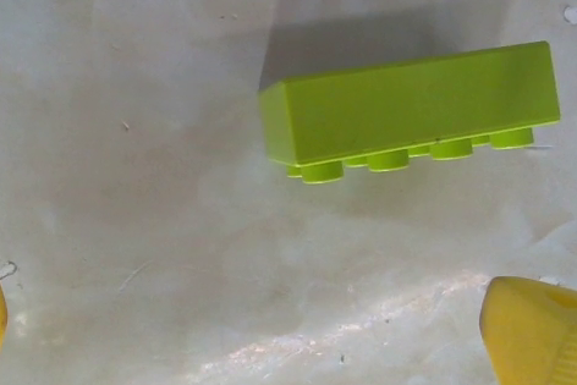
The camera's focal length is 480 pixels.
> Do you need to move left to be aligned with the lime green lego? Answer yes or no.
no
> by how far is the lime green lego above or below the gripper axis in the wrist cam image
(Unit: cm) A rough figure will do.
up 3
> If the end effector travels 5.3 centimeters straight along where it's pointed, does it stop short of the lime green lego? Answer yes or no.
no
